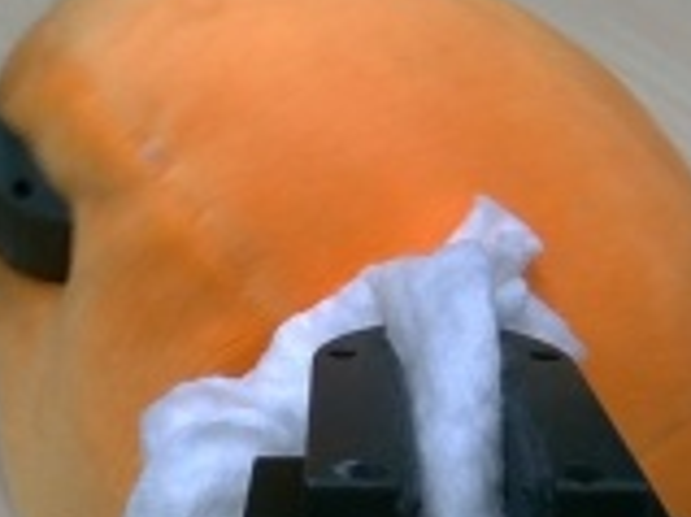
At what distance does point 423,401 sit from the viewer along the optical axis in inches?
3.57

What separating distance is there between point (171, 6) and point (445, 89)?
4.5cm

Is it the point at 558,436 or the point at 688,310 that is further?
the point at 688,310

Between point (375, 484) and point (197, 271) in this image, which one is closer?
point (375, 484)

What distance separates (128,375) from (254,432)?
3.2 centimetres

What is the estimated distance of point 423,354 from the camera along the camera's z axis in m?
0.09

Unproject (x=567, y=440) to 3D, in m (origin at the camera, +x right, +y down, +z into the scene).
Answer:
(0.018, 0.015, 0.077)

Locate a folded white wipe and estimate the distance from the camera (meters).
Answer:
[441,354], 0.092 meters

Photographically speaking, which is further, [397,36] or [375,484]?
[397,36]

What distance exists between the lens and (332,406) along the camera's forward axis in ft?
0.27

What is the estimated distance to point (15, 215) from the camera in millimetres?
137

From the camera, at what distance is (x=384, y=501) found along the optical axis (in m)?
0.07

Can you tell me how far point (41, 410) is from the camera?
14.2 cm

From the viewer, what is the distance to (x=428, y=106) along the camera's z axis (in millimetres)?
129

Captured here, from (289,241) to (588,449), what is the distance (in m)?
0.05

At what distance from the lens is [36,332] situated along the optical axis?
0.15 metres

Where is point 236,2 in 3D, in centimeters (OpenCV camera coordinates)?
(-1.6, -3.8, 14.3)
